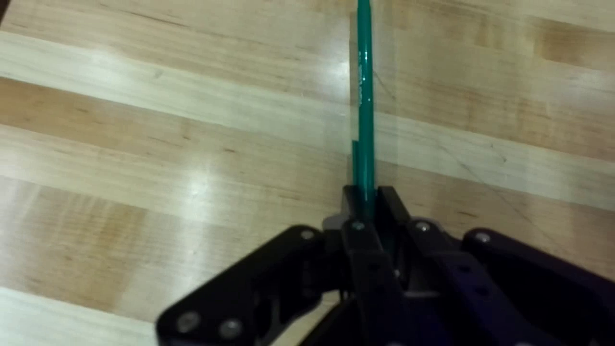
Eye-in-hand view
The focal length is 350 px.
**Question:** Is pixel x=499, y=331 nearer to the camera than pixel x=360, y=177, or the other way round?
**Answer:** Pixel x=499, y=331.

**Question:** How far away does pixel x=440, y=128 sit from the point where this was shot in mm?
**Answer:** 194 mm.

**Question:** quick check: pixel x=362, y=257 or pixel x=195, y=113 closer to cam?
**Answer:** Pixel x=362, y=257.

**Question:** I need to know which is nearer the camera, pixel x=385, y=260 or pixel x=389, y=118.
**Answer:** Pixel x=385, y=260.

**Question:** Pixel x=362, y=257 is how far from pixel x=499, y=331 in mm?
**Answer:** 38 mm.

**Question:** Tell me how far it is between pixel x=385, y=260 and pixel x=195, y=113. (in mm)
**Answer:** 140 mm.

